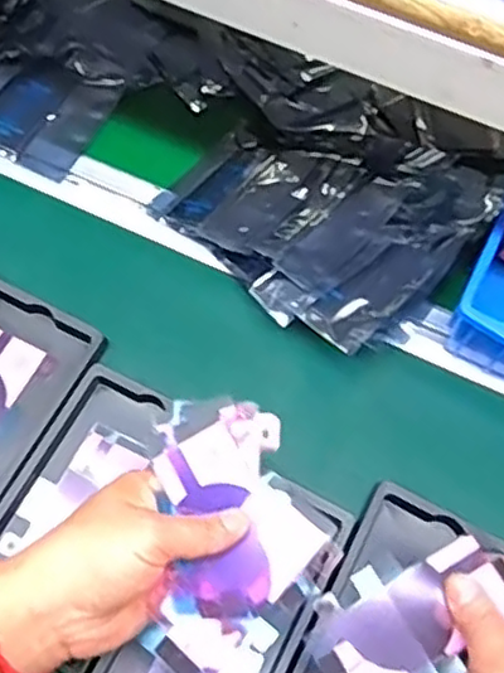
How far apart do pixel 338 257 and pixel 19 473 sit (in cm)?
23.6

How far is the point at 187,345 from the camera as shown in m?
0.521

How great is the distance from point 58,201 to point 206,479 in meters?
0.258

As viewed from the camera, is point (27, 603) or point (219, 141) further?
point (219, 141)

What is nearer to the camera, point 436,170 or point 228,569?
point 228,569

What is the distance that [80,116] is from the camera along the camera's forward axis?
0.579m

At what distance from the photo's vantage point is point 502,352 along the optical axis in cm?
48.6

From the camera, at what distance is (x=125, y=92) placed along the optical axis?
1.945ft

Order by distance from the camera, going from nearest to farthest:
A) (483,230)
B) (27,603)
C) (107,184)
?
(27,603), (483,230), (107,184)

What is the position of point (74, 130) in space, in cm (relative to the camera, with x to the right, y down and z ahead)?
(-13.2, -15.4, 57.6)

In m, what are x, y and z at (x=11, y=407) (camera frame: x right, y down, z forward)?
(-0.151, 0.045, 0.489)

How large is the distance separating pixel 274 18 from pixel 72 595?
11.43 inches

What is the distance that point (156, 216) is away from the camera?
55.1cm

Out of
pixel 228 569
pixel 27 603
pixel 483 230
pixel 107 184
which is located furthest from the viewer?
pixel 107 184

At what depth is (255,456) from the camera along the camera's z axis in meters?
0.403

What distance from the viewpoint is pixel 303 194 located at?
20.92 inches

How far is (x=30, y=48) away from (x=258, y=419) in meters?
0.366

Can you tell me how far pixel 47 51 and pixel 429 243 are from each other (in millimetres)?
328

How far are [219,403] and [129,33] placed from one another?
1.150 feet

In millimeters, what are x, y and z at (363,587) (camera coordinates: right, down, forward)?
(55, 124, 389)

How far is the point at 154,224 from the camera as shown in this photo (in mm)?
549

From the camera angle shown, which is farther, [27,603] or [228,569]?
[228,569]

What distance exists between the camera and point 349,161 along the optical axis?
0.527 m
